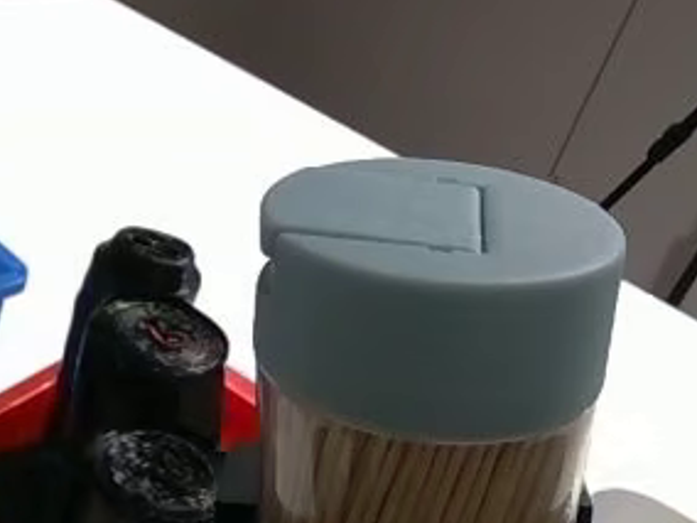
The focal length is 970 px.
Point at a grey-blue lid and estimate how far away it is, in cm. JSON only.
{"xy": [433, 295], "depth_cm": 12.4}
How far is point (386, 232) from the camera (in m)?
0.136
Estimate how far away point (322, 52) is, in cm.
293.9
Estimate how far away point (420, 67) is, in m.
2.794
